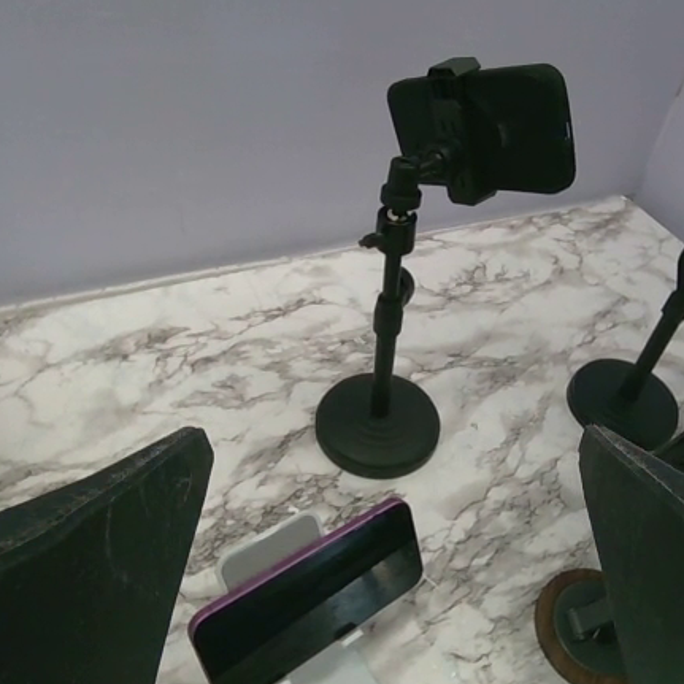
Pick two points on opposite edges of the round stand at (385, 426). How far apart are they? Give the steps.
Actual span ≈ 10.8 cm
Edges: (316, 426), (438, 426)
Span in the image = 438 - 316 = 122 px
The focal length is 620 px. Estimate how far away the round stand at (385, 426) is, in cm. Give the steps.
Distance from the camera = focal length * actual span / span in the image = 620 * 10.8 / 122 = 54.9 cm
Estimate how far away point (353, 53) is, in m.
0.600
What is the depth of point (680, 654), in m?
0.094
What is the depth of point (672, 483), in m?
0.106
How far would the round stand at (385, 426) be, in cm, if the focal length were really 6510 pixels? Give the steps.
Distance from the camera = focal length * actual span / span in the image = 6510 * 10.8 / 122 = 576.3 cm
